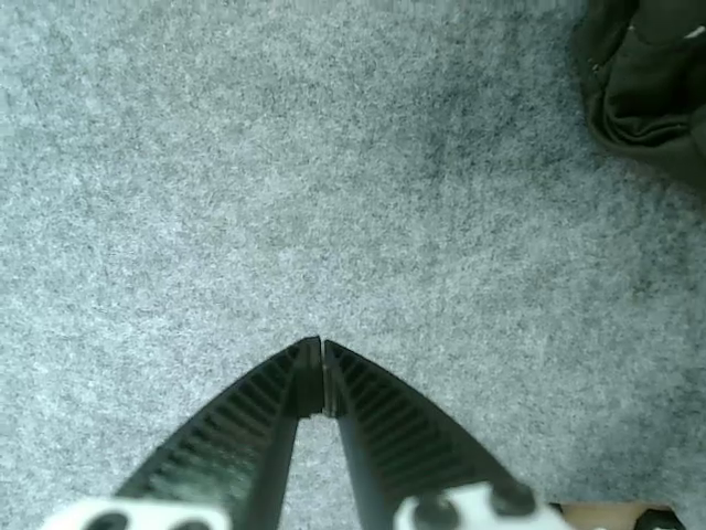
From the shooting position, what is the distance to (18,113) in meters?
0.201

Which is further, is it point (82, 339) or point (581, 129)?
point (82, 339)

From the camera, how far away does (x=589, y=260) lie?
20.0cm

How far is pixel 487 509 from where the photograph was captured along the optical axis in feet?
0.245

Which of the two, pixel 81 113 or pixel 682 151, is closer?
pixel 682 151

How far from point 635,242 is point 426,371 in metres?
0.099

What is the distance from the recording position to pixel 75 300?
0.732 ft

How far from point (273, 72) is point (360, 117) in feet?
0.121

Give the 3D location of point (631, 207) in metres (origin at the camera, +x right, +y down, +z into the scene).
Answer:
(0.109, -0.023, 0.194)

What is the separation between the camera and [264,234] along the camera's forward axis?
0.681 feet

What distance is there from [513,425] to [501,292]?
2.44 inches

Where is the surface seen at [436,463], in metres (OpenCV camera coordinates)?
(0.015, 0.034, 0.087)

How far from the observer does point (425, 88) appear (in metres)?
0.187

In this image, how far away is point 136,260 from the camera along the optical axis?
0.215 metres

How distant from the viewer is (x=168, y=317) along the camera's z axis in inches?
8.73

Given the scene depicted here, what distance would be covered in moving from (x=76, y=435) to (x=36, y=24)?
183mm

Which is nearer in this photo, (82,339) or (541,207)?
(541,207)
